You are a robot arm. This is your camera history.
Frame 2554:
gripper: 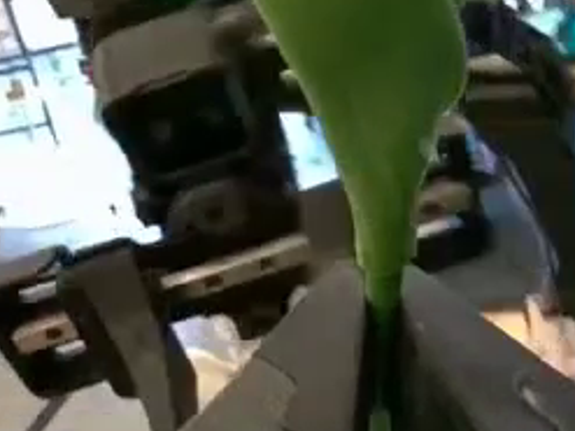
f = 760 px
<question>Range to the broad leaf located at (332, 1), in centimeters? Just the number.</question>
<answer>7.9</answer>
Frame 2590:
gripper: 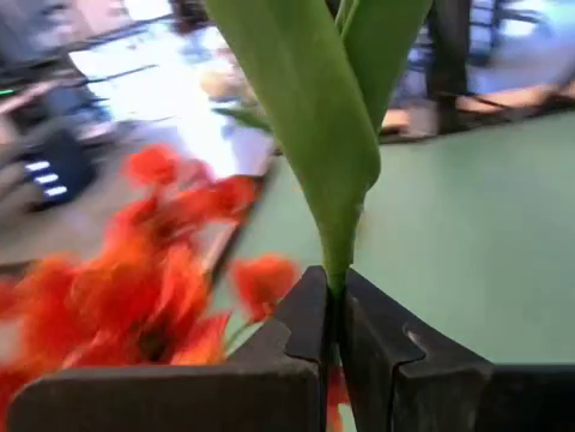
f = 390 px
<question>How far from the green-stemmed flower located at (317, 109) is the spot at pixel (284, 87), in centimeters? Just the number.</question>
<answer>0.8</answer>
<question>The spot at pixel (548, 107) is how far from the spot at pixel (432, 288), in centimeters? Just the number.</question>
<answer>47.4</answer>
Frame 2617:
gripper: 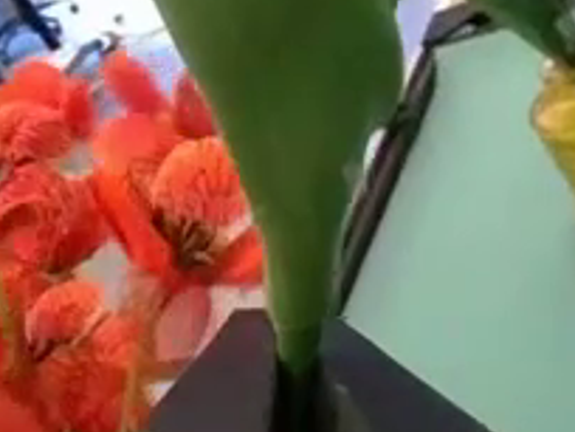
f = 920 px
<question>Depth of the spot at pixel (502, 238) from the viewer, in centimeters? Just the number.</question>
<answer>60.3</answer>
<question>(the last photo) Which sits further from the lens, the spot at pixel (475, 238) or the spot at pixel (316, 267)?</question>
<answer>spot at pixel (475, 238)</answer>
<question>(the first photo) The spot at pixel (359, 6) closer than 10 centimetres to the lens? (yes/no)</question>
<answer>yes</answer>
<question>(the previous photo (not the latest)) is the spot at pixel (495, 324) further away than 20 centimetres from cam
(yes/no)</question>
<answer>yes</answer>
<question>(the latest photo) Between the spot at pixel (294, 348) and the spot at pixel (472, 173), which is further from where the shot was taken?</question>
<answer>spot at pixel (472, 173)</answer>
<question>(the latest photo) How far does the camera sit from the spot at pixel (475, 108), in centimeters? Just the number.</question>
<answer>74.6</answer>
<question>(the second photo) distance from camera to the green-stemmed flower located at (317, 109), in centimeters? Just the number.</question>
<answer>8.0</answer>
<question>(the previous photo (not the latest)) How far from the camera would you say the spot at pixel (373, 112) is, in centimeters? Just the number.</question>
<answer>8.6</answer>
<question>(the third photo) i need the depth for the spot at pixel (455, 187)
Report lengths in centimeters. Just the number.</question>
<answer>67.2</answer>
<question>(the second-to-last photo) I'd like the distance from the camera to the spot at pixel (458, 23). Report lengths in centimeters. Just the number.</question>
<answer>59.9</answer>
